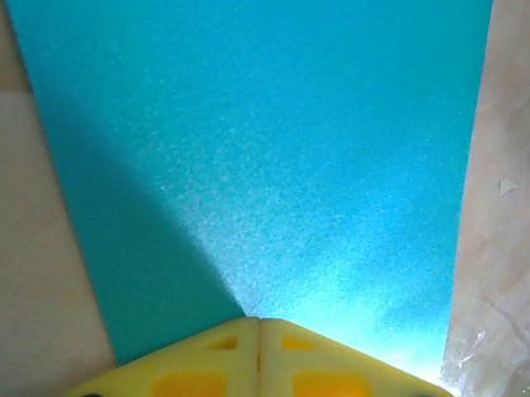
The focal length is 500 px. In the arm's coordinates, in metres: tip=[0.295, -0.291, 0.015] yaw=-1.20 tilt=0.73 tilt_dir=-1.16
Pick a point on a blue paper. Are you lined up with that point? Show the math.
Blue paper: pixel (251, 28)
Where the gripper would land if lowered vertically: (251, 337)
Gap right in the image: about 0.000 m
Gap up in the image: about 0.058 m
Image right, in the arm's axes = (cos(yaw), sin(yaw)) = (cos(-1.20), sin(-1.20)) = (0.362, -0.932)
Image up, in the arm's axes = (-sin(yaw), cos(yaw)) = (0.932, 0.362)
Move = gap right * image right + gap up * image up = 0.000 * (0.362, -0.932) + 0.058 * (0.932, 0.362) = (0.054, 0.021) m
New position = tip + move = (0.295, -0.291) + (0.054, 0.021) = (0.349, -0.270) m
Distance to move = sqrt(0.054^2 + 0.021^2) = 0.058 m
Lined up (within 0.02 m)? 0.058 >= 0.02, so no
